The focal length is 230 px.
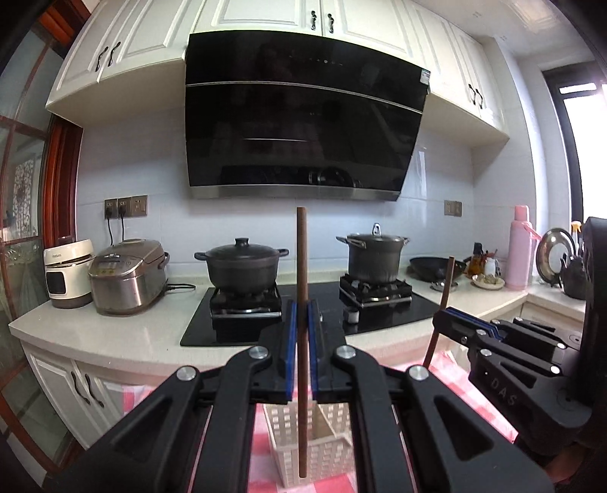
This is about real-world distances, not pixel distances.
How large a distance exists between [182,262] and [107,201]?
0.507m

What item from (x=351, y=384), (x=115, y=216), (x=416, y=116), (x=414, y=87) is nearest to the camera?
(x=351, y=384)

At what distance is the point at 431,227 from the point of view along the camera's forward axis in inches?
47.37

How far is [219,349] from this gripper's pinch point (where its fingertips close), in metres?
0.444

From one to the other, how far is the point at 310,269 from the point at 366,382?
3.339 feet

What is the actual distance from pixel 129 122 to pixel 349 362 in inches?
50.82

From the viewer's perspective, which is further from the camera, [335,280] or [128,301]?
[335,280]

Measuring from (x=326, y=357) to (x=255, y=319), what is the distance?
2.006 feet

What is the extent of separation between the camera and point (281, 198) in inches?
39.65

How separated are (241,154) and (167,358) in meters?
0.692

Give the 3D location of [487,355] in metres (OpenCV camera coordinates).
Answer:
(0.099, 0.057, 0.087)

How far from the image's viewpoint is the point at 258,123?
0.716m

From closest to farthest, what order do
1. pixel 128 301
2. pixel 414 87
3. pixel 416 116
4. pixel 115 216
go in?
pixel 128 301 < pixel 414 87 < pixel 416 116 < pixel 115 216

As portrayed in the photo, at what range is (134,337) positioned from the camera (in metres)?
0.471

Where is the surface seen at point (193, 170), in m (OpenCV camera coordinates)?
(-0.404, -0.295, 0.768)

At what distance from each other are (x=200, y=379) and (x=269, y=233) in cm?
97.0

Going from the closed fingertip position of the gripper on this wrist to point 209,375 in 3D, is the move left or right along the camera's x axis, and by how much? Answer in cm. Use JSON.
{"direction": "left", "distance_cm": 3.2}

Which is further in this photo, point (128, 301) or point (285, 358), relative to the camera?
point (128, 301)

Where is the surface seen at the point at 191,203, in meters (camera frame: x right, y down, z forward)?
(-0.480, -0.200, 0.924)

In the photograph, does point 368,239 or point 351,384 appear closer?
point 351,384

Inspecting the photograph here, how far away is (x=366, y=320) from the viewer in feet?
2.092

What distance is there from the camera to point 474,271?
3.163ft

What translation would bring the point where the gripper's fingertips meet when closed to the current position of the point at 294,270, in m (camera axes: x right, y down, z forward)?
(-0.037, 0.059, 0.932)

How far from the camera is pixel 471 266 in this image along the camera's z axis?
0.986 m

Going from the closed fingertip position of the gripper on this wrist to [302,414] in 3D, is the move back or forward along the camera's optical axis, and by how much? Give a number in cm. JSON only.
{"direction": "back", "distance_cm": 2.1}

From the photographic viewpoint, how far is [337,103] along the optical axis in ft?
2.331

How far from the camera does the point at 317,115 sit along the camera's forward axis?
0.731 m
